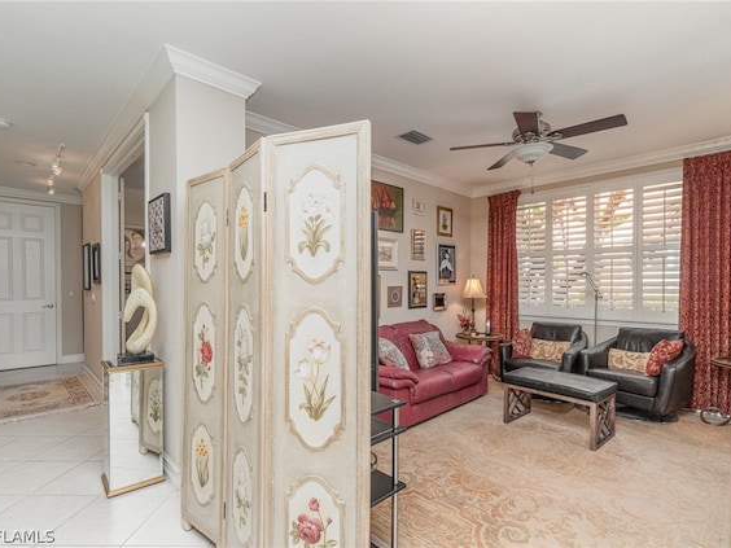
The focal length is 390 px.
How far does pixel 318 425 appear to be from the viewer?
1.44 m

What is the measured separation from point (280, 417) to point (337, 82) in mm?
2260

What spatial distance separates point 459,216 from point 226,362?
15.2 feet

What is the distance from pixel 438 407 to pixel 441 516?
5.49 feet

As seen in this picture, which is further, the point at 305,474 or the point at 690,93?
the point at 690,93

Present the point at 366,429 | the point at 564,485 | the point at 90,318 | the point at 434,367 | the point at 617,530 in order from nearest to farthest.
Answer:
the point at 366,429 → the point at 617,530 → the point at 564,485 → the point at 434,367 → the point at 90,318

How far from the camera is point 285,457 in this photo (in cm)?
150

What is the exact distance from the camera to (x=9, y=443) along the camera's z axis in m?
3.14

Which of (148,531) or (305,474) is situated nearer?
(305,474)

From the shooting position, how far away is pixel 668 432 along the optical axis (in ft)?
11.0

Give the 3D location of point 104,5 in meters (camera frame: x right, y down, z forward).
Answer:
(-1.30, -1.33, 1.96)

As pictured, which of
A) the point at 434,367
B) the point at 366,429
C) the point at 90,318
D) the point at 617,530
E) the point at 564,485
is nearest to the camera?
the point at 366,429

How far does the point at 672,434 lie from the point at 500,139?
3110mm

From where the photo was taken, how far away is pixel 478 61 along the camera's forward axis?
2.44 meters

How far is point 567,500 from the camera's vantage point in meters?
2.32

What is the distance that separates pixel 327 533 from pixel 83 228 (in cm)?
583

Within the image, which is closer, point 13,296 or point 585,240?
point 585,240

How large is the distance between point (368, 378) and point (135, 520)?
1780 mm

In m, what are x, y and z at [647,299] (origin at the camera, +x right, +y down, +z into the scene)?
(3.20, 0.29, 4.28)

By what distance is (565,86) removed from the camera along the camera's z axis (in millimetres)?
2743

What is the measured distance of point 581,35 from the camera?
216cm

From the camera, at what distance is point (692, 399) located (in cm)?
384

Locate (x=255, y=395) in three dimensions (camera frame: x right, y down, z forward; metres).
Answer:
(-0.43, 0.48, 1.55)
